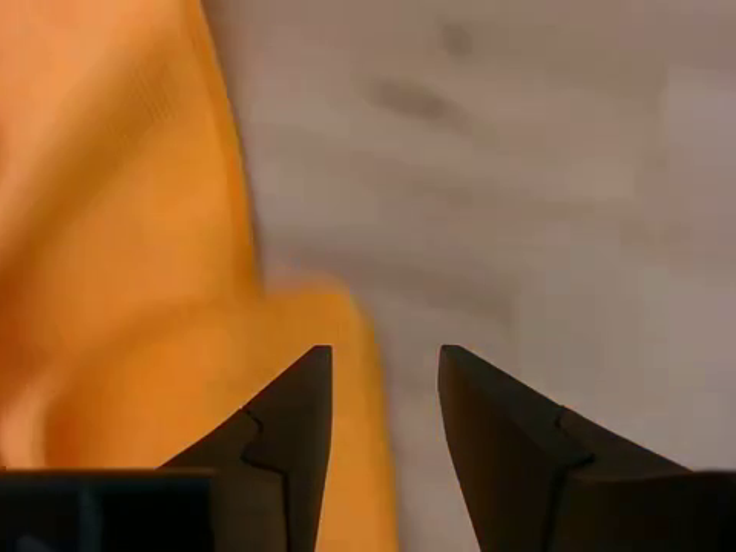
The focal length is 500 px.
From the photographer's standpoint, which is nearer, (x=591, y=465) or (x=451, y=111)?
(x=591, y=465)

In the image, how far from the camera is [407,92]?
14.6cm

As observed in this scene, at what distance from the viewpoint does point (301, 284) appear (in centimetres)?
15.4

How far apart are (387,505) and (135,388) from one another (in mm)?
91

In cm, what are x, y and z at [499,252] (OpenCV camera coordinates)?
(3.8, -0.7, 14.7)

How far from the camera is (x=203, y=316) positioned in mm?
158

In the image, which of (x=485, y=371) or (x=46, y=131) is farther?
(x=46, y=131)

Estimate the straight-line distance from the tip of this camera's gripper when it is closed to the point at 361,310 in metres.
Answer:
0.044

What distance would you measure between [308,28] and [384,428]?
12.3 cm

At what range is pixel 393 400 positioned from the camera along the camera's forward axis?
153mm

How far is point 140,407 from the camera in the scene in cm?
16.3

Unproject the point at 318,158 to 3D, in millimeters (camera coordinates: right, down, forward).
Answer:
(-15, -35, 150)

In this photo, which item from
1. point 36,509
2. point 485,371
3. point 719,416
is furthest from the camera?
point 719,416

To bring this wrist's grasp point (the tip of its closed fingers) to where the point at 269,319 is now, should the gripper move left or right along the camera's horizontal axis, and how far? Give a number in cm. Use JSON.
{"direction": "left", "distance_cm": 3.7}

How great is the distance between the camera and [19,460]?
6.34 inches

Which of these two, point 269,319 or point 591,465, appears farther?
point 269,319

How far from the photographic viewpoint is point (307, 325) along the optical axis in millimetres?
154

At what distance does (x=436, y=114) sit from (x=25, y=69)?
0.126 meters

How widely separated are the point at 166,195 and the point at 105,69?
4.0 cm

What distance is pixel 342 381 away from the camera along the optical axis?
154 mm

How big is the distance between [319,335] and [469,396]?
7.5cm

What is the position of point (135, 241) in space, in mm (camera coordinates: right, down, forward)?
(-74, -11, 156)

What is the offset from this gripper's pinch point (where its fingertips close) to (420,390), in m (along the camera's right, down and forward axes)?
(0.010, 0.016, 0.043)

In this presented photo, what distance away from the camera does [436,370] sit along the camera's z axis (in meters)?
0.151

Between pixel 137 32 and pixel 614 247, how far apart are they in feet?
0.496

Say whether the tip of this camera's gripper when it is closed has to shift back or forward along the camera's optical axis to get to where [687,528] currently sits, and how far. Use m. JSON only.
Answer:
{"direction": "back", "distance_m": 0.067}

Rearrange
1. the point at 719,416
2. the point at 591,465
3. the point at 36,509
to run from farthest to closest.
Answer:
the point at 719,416 → the point at 591,465 → the point at 36,509
